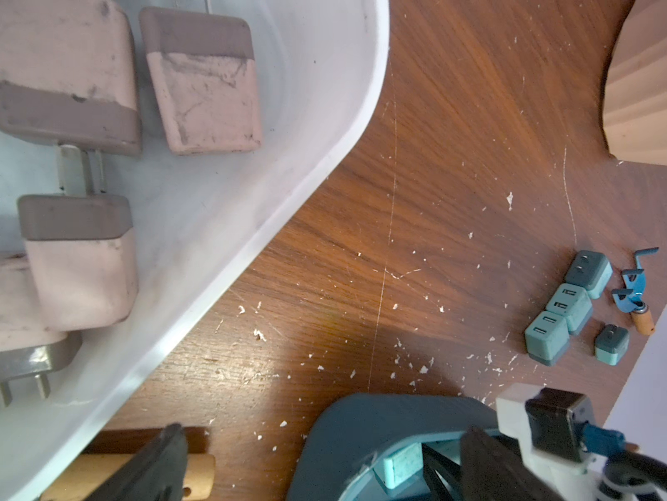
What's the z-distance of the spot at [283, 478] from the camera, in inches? 8.3 inches or so.
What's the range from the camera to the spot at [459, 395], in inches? 11.9 inches from the camera.
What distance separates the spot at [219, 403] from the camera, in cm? Somewhere near 17.3 centimeters.
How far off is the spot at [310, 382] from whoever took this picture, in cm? I'd say 20.5 centimeters.
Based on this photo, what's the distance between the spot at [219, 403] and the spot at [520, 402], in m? 0.195 meters
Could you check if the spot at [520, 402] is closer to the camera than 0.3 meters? yes
